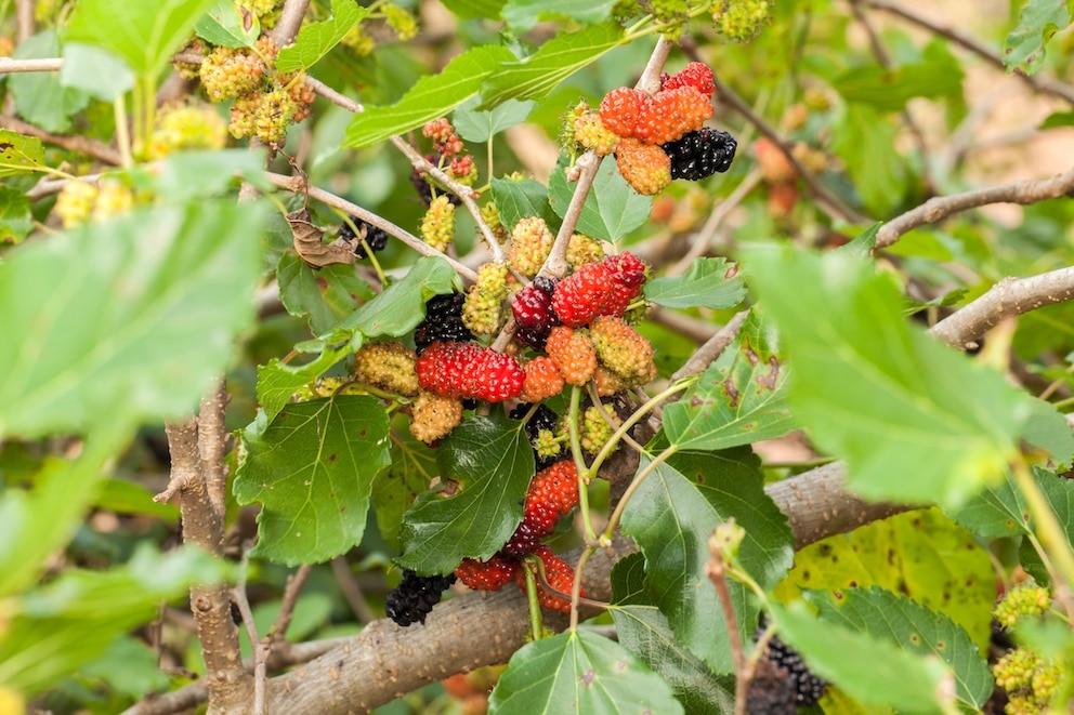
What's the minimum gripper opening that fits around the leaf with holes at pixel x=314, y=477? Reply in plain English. About 3.7 centimetres across.
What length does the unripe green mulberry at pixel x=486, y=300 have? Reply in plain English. around 1.9 centimetres
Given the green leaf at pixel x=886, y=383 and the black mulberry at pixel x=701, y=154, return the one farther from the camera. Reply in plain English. Probably the black mulberry.
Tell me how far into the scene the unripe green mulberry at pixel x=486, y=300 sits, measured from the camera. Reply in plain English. Its depth is about 39.5 centimetres.
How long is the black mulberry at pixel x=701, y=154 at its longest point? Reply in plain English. Roughly 1.8 centimetres.
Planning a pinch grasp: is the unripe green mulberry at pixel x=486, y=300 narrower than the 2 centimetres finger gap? yes
